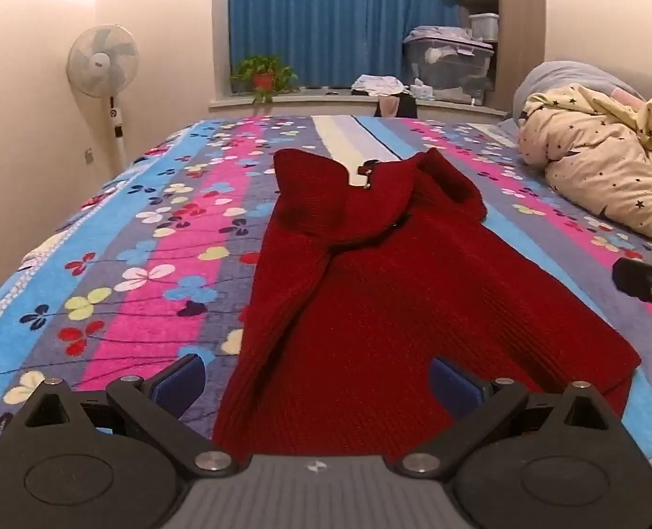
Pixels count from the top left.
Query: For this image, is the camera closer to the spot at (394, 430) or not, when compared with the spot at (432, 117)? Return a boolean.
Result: True
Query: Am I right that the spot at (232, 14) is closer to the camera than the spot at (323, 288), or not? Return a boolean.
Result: False
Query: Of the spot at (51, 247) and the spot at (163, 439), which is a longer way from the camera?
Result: spot at (51, 247)
